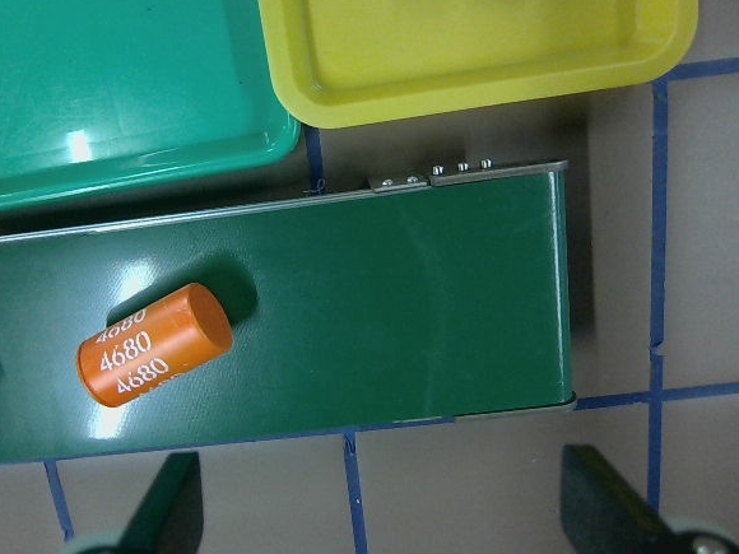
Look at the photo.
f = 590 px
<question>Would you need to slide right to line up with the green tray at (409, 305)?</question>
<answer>Yes</answer>
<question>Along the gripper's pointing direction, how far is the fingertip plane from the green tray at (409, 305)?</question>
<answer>The green tray at (409, 305) is 207 mm ahead.</answer>
